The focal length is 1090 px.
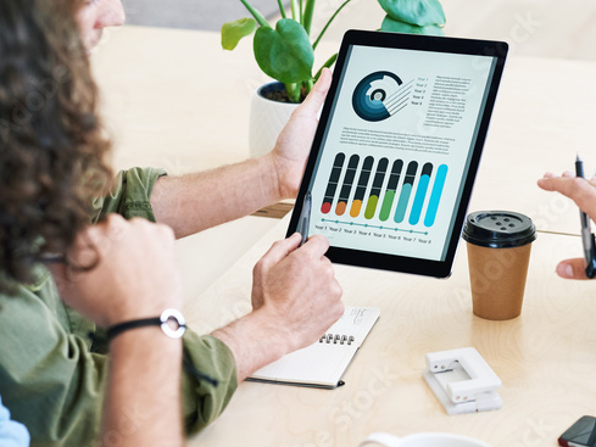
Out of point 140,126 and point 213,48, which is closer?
point 140,126

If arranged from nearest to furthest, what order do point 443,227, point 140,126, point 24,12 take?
point 24,12 → point 443,227 → point 140,126

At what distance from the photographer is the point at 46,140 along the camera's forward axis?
837 millimetres

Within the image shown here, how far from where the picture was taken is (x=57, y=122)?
0.85 m

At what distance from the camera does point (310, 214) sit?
5.07ft

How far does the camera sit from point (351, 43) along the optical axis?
160 centimetres

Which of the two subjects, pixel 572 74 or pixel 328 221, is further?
pixel 572 74

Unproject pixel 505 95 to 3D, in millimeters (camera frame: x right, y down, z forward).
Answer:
(470, -291, 2458)

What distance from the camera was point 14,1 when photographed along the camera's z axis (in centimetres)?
83

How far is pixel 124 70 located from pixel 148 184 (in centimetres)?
101

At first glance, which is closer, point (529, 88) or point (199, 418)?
point (199, 418)

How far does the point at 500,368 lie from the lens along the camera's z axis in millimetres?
1353

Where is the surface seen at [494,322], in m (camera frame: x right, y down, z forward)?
(0.27, 0.14, 1.48)

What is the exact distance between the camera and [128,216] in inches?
70.9

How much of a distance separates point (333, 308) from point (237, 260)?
0.39 m

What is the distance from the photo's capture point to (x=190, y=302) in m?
1.61

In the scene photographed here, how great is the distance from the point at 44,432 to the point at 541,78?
1.73 m

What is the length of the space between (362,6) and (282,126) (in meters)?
3.09

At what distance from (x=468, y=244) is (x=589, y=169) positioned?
671 mm

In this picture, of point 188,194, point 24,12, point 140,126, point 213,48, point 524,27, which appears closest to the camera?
point 24,12

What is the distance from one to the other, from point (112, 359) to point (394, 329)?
0.57 m

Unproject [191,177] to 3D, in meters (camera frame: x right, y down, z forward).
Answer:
(-0.17, -0.08, 1.82)

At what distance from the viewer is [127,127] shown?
2412mm
